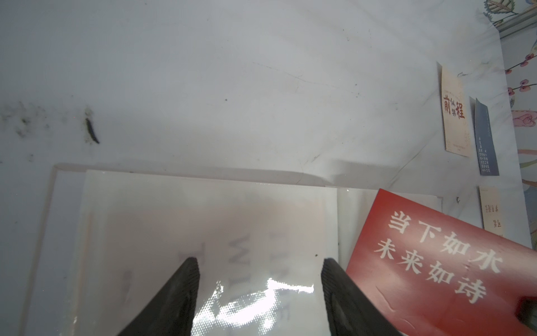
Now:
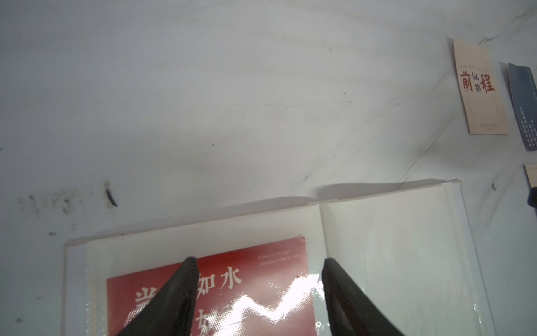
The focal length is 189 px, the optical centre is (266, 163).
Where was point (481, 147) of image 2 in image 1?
[452, 164]
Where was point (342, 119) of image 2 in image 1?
[351, 108]
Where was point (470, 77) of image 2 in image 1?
[449, 101]
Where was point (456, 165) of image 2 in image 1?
[434, 175]
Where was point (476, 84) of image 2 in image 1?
[453, 109]
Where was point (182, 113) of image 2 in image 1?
[195, 55]
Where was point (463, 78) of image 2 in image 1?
[445, 101]
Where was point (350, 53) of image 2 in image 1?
[363, 48]
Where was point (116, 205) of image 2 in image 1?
[97, 141]
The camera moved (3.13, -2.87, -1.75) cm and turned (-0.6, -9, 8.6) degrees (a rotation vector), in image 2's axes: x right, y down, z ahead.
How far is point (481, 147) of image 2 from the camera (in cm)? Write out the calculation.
Match in image 1: (452, 164)
Lens distortion: small
Corrected for the turn = (452, 164) rotated by (0.6, 9, -8.6) degrees = (519, 126)
Parallax in x = 519 - 481 = 38 px
Pixels from centre = 519 - 266 = 253 px
Depth = (focal length * move right - pixels from centre * move ahead) / parallax = (189 * 3.13 - 253 * (-1.75)) / 38 = (591.57 - (-442.75)) / 38 = 1034.32 / 38 = 27.2 cm
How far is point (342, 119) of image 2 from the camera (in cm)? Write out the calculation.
Match in image 1: (351, 108)
Lens distortion: small
Corrected for the turn = (351, 108) rotated by (0.6, 9, -8.6) degrees = (379, 85)
Parallax in x = 379 - 342 = 37 px
Pixels from centre = 379 - 266 = 113 px
Depth = (focal length * move right - pixels from centre * move ahead) / parallax = (189 * 3.13 - 113 * (-1.75)) / 37 = (591.57 - (-197.75)) / 37 = 789.32 / 37 = 21.3 cm
